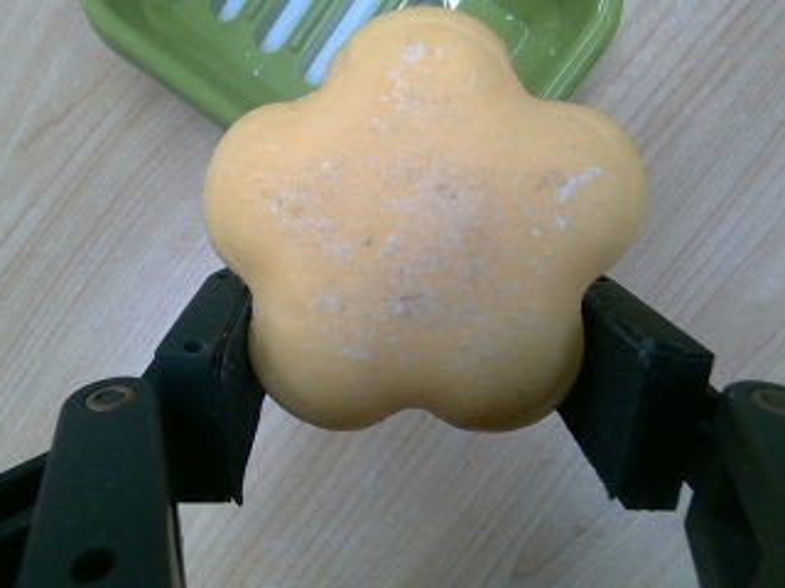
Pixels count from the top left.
Do you know how wide the flower-shaped orange soap is? Reply in plain English.

2.1 inches

Need the closer of the green soap dish and the flower-shaped orange soap to the camera. Reply in plain English.

It looks like the flower-shaped orange soap is nearer.

Any idea how far the green soap dish at x=236, y=55 is from the flower-shaped orange soap at x=425, y=204? Reply in plain English.

roughly 5.0 inches

